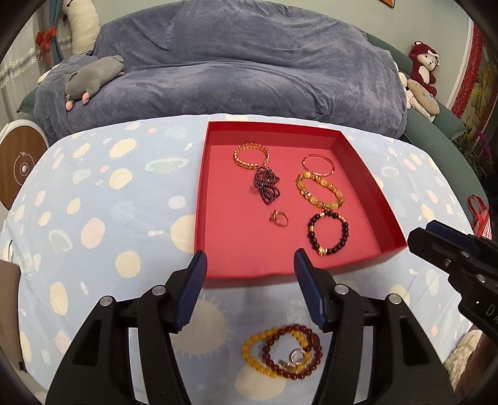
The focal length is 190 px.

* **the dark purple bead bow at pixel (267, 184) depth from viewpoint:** 26 centimetres
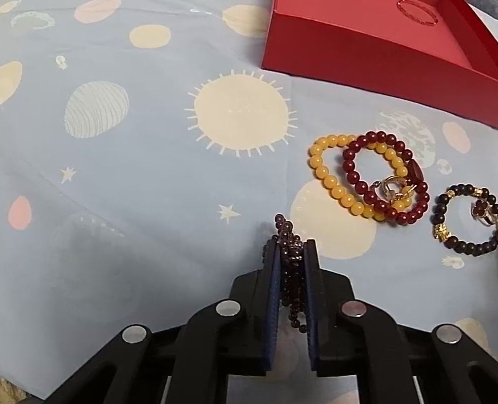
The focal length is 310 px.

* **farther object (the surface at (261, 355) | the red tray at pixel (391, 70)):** The red tray at pixel (391, 70)
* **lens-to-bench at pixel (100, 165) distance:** 16 centimetres
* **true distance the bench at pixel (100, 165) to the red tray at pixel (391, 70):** 20 centimetres
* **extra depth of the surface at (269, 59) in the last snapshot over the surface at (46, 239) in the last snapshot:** 6 centimetres
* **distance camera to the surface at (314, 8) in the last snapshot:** 25 centimetres
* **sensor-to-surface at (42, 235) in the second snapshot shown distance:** 14 centimetres
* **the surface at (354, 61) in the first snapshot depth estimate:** 86 centimetres
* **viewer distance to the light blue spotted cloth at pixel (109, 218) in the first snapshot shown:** 22 centimetres
